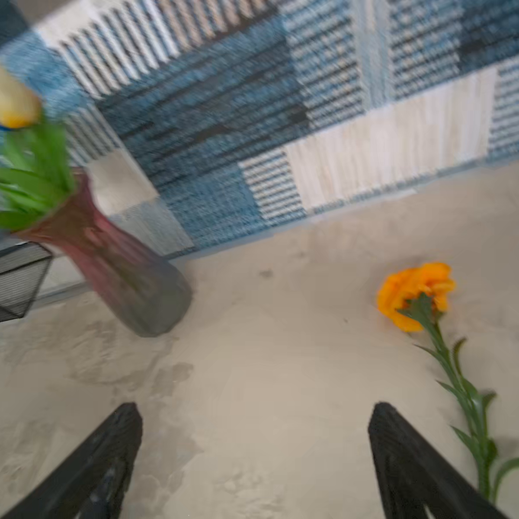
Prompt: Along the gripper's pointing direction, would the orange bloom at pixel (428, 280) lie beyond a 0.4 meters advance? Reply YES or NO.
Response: NO

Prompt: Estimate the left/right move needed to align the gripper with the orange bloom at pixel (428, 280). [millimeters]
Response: Right: 158 millimeters

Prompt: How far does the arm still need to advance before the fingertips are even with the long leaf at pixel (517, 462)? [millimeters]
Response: 67 millimeters

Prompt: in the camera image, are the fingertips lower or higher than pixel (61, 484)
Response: Higher

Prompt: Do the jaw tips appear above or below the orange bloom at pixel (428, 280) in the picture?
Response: Below

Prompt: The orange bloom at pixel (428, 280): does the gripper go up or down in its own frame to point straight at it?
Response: Down

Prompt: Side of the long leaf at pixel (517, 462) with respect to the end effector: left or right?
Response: Right

